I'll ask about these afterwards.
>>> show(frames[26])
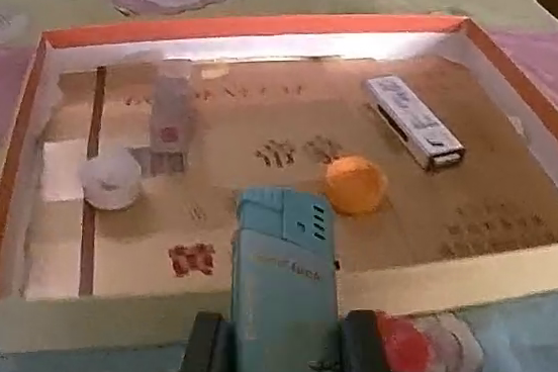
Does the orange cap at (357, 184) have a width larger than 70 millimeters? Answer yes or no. No
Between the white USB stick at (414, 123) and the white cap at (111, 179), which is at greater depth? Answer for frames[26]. white USB stick
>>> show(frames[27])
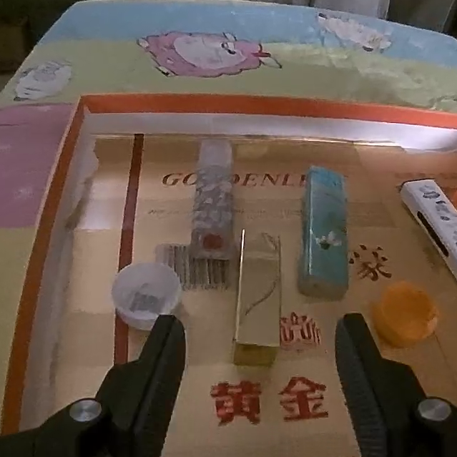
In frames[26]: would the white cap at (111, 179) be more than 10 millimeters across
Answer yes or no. Yes
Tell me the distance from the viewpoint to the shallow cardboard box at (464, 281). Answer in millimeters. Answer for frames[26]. 250
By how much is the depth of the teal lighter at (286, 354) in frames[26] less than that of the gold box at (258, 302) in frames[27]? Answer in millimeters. 65
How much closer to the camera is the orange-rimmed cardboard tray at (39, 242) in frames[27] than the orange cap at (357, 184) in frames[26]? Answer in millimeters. 128
